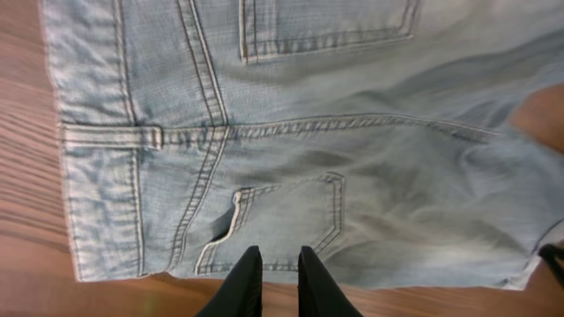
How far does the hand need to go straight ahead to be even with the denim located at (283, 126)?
15.8 cm
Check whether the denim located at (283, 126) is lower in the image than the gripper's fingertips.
no
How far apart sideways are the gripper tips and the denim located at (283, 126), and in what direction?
0.1 cm right
